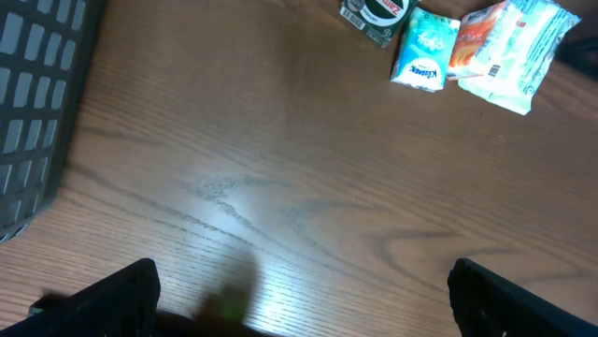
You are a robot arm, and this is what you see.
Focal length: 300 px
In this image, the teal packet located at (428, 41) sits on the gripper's right.
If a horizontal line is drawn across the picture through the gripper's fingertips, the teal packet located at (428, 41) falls above it.
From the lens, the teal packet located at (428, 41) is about 31.4 cm away.
